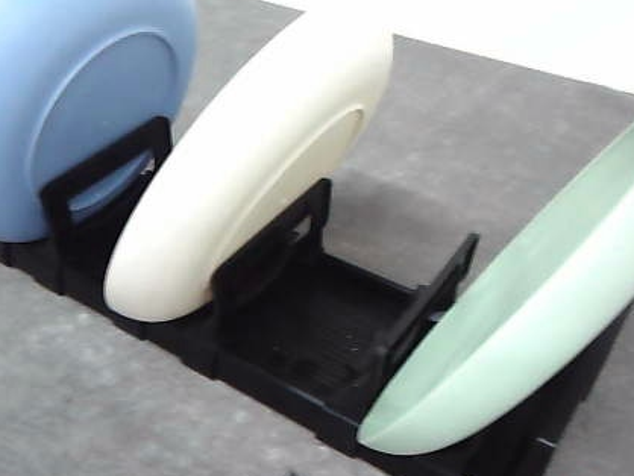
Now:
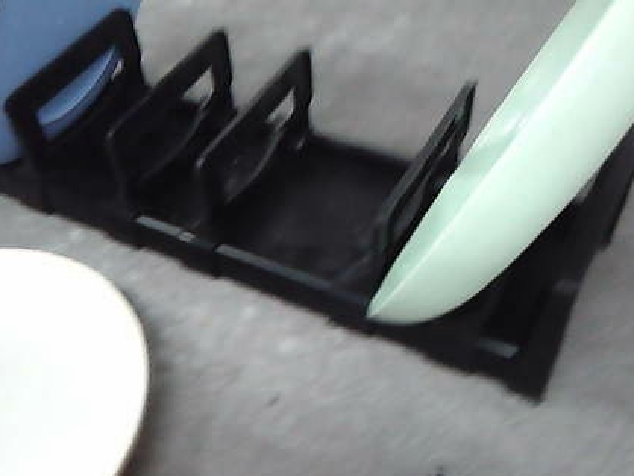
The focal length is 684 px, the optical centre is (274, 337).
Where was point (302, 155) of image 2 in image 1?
[308, 271]
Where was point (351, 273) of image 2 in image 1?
[344, 394]
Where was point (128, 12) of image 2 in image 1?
[167, 119]
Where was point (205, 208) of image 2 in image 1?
[215, 314]
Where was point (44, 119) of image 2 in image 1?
[74, 206]
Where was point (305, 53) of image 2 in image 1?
[323, 185]
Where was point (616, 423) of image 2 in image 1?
out of view
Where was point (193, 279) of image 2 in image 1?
[190, 377]
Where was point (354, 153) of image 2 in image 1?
[356, 277]
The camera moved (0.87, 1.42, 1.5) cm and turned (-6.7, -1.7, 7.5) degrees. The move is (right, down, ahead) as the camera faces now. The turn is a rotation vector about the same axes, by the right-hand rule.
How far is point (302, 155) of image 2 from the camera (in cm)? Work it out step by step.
In image 1: (308, 271)
Lens distortion: small
Corrected for the turn = (308, 271) rotated by (6.7, 1.7, -7.5) degrees = (315, 184)
Disparity in y = 184 - 155 = 29 px
Pixels from centre = 184 - 337 = -153 px
Depth = (focal length * move down - pixels from centre * move ahead) / disparity = (684 * 1.42 - (-153) * 1.5) / 29 = (971.28 - (-229.5)) / 29 = 1200.78 / 29 = 41.4 cm
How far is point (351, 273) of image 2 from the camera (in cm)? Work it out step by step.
In image 1: (344, 394)
Lens distortion: small
Corrected for the turn = (344, 394) rotated by (6.7, 1.7, -7.5) degrees = (366, 303)
Disparity in y = 303 - 273 = 30 px
Pixels from centre = 303 - 337 = -34 px
Depth = (focal length * move down - pixels from centre * move ahead) / disparity = (684 * 1.42 - (-34) * 1.5) / 30 = (971.28 - (-51)) / 30 = 1022.28 / 30 = 34.1 cm
